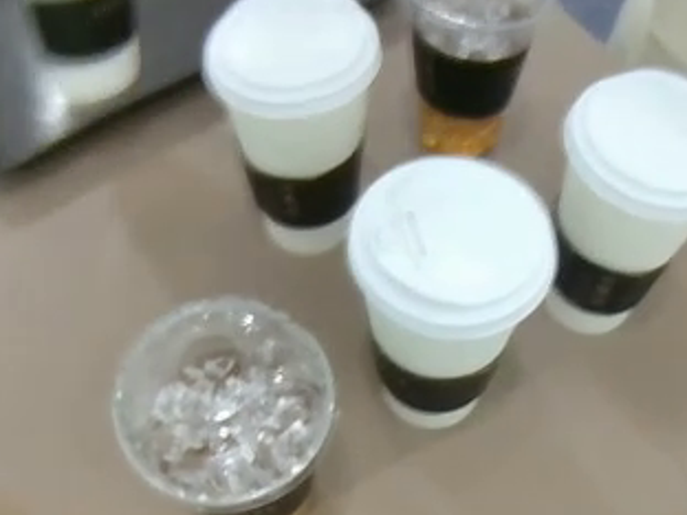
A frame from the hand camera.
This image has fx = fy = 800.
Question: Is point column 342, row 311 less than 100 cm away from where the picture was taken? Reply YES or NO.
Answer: YES

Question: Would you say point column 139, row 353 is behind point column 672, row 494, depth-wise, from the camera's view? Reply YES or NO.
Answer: NO

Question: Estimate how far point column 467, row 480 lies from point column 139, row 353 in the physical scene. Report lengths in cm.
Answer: 21.3 cm

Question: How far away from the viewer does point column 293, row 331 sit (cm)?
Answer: 33.1 cm

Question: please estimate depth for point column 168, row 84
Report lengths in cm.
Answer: 58.7 cm

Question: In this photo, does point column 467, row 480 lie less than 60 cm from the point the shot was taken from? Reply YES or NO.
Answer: YES

